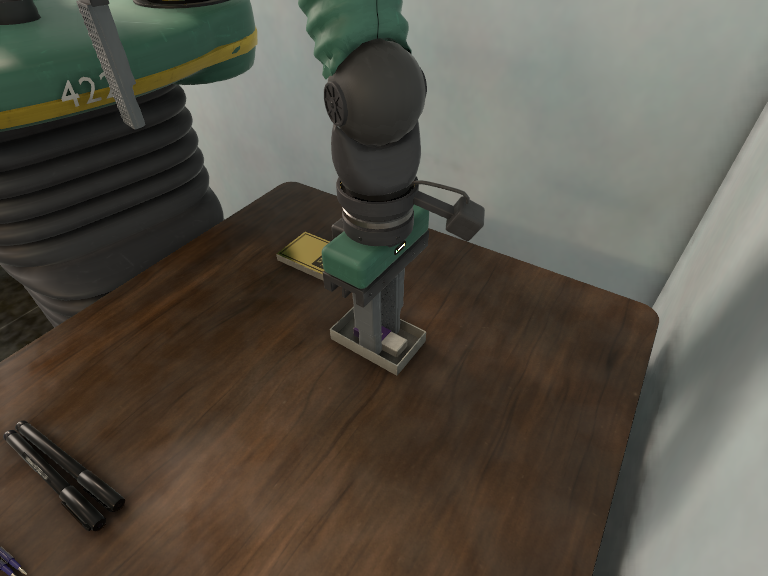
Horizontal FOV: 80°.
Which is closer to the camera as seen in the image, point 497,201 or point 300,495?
point 300,495

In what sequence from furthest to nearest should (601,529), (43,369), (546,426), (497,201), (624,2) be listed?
(497,201) → (624,2) → (43,369) → (546,426) → (601,529)

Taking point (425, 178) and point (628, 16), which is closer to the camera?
point (628, 16)

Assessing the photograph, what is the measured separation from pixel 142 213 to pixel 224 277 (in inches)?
7.08

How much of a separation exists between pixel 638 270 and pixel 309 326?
0.609 m

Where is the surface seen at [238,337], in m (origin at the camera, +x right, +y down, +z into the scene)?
(-0.169, 0.058, 0.528)

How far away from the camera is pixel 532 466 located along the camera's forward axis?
0.413 meters

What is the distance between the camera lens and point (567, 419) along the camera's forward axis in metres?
0.448

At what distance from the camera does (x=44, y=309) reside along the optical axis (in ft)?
2.157

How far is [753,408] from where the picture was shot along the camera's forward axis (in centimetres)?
25.1

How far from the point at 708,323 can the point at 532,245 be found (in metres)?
0.497

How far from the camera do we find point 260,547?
364mm

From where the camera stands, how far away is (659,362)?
1.834ft

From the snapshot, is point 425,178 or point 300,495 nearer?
point 300,495

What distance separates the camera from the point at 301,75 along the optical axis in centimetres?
96.6

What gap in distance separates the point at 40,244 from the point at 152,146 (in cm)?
19.5

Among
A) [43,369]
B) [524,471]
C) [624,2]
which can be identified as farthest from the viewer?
[624,2]

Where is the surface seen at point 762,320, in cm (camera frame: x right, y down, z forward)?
(24.3, 2.1, 29.2)

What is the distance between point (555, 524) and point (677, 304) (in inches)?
14.91

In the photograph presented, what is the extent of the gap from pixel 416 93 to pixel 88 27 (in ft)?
0.910

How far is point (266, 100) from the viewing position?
106.4 cm

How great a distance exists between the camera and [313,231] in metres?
0.683

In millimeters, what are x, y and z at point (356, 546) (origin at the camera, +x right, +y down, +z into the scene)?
(-22, 207, 365)
